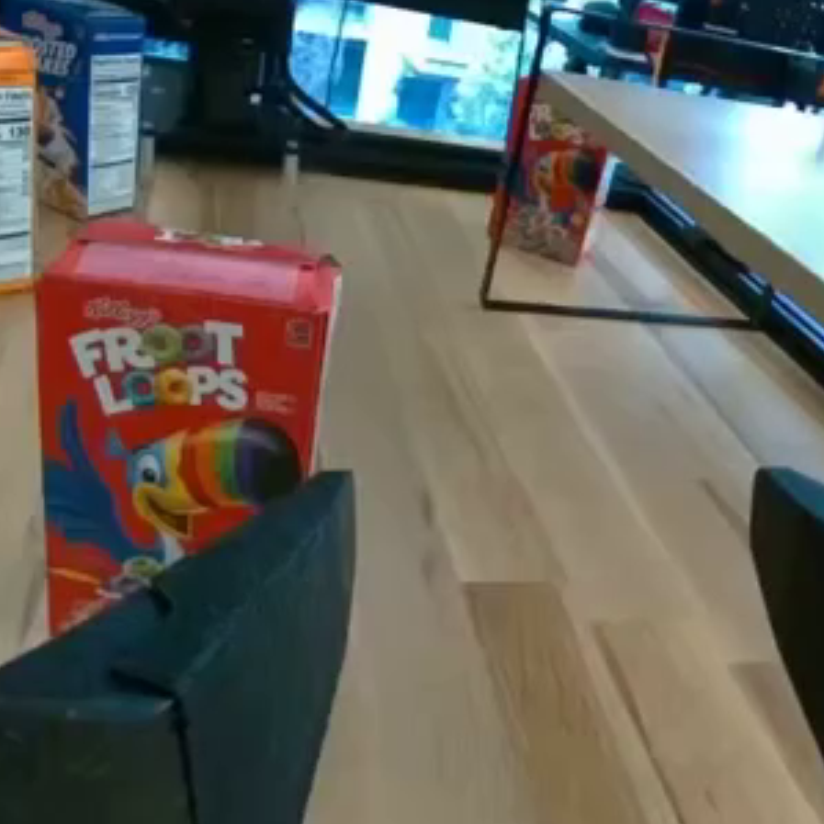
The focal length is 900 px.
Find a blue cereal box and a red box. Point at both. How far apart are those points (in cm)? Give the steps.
Blue cereal box: pixel (86, 34), depth ≈ 50.0 cm
Red box: pixel (183, 318), depth ≈ 22.7 cm
Difference across the image ≈ 22.4 cm
Depth difference = 50.0 - 22.7 = 27.3 cm
Straight-line distance = sqrt(difference across the image^2 + depth difference^2) = sqrt(22.4^2 + 27.3^2) = 35.3 cm
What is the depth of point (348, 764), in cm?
25.4
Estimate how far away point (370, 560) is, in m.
0.332
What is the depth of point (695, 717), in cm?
29.7
